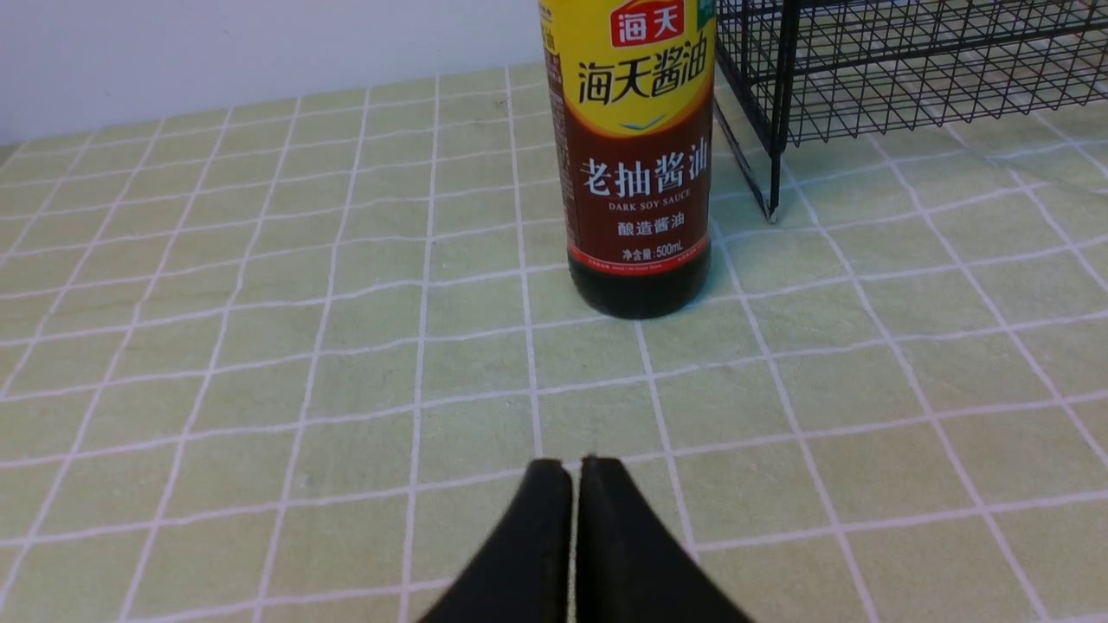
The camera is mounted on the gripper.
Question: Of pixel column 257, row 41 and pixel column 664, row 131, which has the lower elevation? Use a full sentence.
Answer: Of pixel column 257, row 41 and pixel column 664, row 131, pixel column 257, row 41 is lower.

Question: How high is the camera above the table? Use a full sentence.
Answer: The lens's height over the table is 233 mm.

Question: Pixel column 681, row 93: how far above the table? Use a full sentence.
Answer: Relative to the table, the height of pixel column 681, row 93 is 104 mm.

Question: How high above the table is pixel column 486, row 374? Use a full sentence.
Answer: Pixel column 486, row 374 is 0 mm above the table.

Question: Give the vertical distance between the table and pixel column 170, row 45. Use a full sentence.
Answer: Relative to the table, the height of pixel column 170, row 45 is 48 mm.

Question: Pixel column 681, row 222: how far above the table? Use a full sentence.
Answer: Pixel column 681, row 222 is 48 mm above the table.

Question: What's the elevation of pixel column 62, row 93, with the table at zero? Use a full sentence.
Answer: Pixel column 62, row 93 is 28 mm above the table.

